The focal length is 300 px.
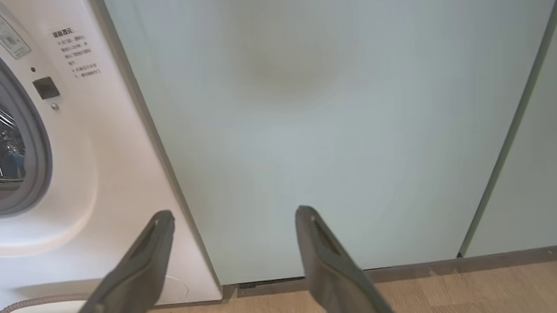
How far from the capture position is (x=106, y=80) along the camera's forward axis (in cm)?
29.4

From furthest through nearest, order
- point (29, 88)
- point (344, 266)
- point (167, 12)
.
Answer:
point (29, 88) > point (167, 12) > point (344, 266)

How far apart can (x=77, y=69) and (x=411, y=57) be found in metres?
0.341

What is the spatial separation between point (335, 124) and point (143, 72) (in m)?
0.220

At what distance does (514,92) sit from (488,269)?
16.35 inches

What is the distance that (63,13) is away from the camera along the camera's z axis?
0.834 feet

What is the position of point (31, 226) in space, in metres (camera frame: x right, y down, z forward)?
(-0.407, 0.114, 0.426)

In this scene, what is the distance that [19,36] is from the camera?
27.3 cm

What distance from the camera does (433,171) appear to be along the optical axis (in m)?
0.419

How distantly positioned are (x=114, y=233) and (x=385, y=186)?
0.406m

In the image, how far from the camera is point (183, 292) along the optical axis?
0.534 metres

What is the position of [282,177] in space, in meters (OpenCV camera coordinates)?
(0.005, 0.028, 0.395)

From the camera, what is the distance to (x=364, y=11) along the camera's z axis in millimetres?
294

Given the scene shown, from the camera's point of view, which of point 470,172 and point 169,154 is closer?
point 169,154

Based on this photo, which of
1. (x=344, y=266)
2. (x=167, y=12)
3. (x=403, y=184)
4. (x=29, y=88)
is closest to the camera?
(x=344, y=266)

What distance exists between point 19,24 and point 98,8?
0.306 ft

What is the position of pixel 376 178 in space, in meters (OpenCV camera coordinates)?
(0.129, 0.030, 0.413)

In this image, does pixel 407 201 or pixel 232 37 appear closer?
pixel 232 37

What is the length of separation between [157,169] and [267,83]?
6.97 inches

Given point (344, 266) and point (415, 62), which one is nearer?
point (344, 266)

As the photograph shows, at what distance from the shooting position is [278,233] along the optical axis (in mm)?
457

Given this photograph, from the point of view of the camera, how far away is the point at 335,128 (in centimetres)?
36.2

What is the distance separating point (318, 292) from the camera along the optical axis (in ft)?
0.276
